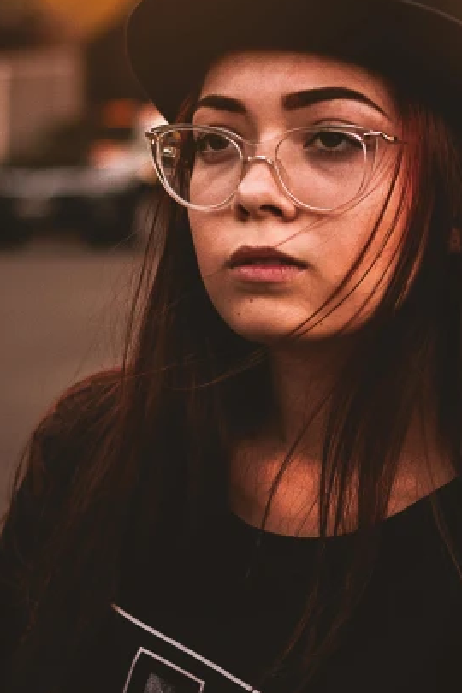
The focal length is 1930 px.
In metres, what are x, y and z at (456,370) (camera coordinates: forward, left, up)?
(1.88, -0.22, -0.02)

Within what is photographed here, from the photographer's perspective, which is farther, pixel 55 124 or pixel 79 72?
pixel 79 72

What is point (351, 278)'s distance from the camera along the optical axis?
5.85 ft

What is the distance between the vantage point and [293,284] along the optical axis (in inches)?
69.8

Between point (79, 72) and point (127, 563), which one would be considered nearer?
point (127, 563)

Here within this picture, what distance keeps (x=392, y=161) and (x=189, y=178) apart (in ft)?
0.76

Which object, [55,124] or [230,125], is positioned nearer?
[230,125]

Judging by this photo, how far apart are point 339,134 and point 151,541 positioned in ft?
1.47

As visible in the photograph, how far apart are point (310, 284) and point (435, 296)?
0.16 m

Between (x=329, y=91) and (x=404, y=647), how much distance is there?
510 mm

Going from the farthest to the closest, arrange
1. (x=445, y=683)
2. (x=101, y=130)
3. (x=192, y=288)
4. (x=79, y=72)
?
(x=79, y=72), (x=101, y=130), (x=192, y=288), (x=445, y=683)

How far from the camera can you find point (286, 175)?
1.76 meters

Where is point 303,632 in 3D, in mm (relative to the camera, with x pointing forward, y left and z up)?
(1762, -66, -259)

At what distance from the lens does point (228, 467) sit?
1.97 metres

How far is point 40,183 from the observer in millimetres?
23315

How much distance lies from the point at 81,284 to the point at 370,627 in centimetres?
1578

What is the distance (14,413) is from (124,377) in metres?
8.27

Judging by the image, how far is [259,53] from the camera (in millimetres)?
1798

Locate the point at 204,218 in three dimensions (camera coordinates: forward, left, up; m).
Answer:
(1.83, 0.03, 0.12)

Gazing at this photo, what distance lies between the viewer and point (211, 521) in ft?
6.25

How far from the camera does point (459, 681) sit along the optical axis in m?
1.72

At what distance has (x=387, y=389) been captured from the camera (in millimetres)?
1857

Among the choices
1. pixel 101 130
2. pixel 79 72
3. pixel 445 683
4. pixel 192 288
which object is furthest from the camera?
pixel 79 72
